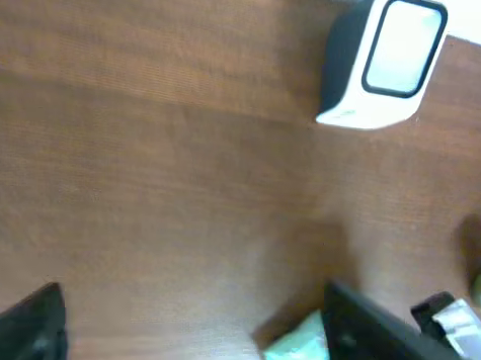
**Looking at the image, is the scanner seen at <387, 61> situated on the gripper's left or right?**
right

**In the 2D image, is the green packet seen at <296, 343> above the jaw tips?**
no

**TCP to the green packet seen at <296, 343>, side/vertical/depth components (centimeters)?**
right 10.8 centimetres / down 23.8 centimetres / forward 16.9 centimetres

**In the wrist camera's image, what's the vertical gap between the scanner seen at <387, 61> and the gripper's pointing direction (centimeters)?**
up 4.0 centimetres

